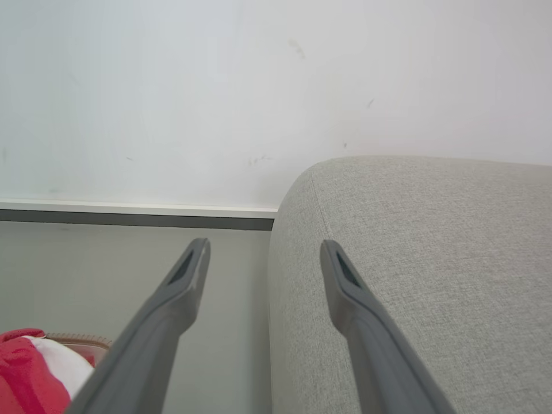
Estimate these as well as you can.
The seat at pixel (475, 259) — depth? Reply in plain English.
Roughly 0.222 m from the viewpoint.
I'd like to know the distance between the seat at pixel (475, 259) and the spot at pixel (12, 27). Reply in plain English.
Close to 0.757 m.
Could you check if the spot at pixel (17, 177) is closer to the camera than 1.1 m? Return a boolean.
true
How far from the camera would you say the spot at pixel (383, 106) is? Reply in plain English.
Roughly 0.594 m.
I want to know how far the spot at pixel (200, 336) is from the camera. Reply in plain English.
Looks like 0.509 m.
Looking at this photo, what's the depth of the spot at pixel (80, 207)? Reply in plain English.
Close to 0.680 m.
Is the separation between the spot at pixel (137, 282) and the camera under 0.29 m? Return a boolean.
false
